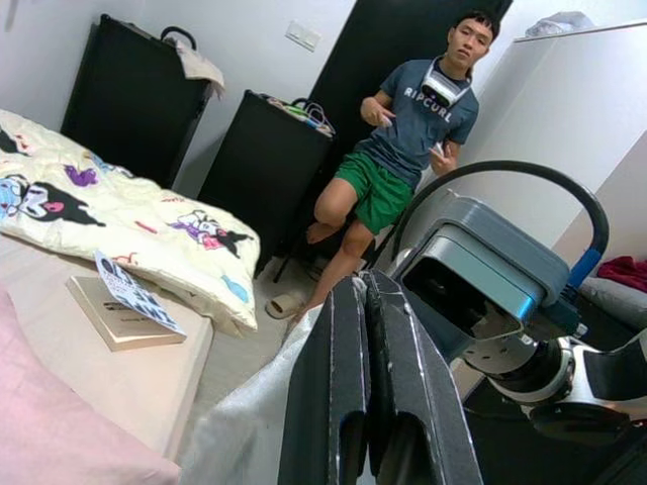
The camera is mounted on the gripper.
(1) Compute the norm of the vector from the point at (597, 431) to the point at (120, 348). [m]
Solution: 0.721
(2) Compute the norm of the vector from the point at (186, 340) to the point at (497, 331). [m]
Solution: 0.806
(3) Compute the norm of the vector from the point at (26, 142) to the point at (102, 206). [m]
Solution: 0.351
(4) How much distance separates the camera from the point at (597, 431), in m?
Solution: 0.300
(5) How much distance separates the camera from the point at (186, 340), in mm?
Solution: 856
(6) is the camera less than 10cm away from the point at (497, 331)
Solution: No.
